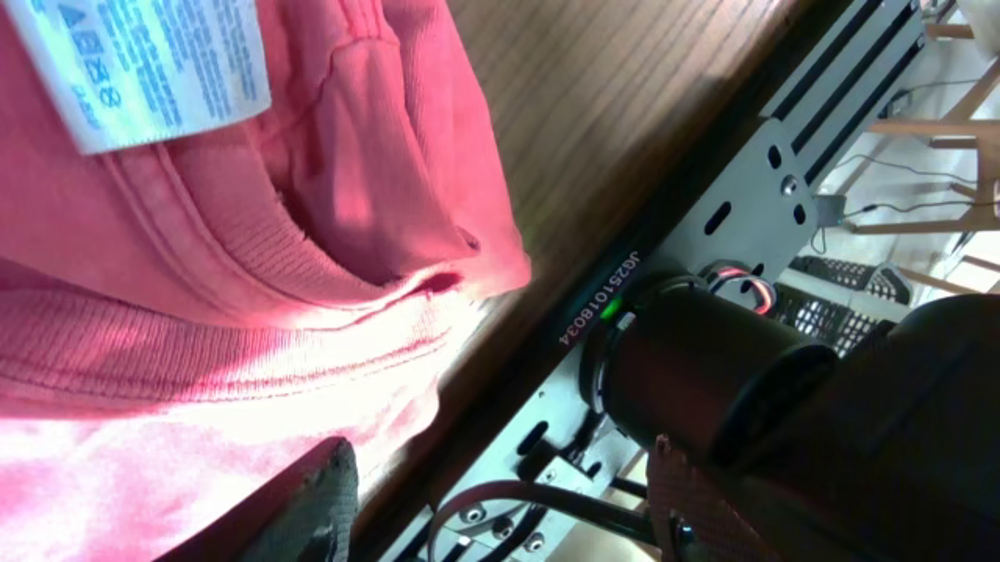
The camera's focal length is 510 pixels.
How far is the white label located at [147, 63] from where the fingertips are in centimetres? Format: JSON
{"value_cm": 9}
Is the pointing axis of your fingers within 3.4cm of the cloth located at [247, 264]? Format: JSON
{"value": false}
From the fingertips, how far forward (along the gripper axis) is the cloth located at [247, 264] in centimetres? Format: JSON
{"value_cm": 2}
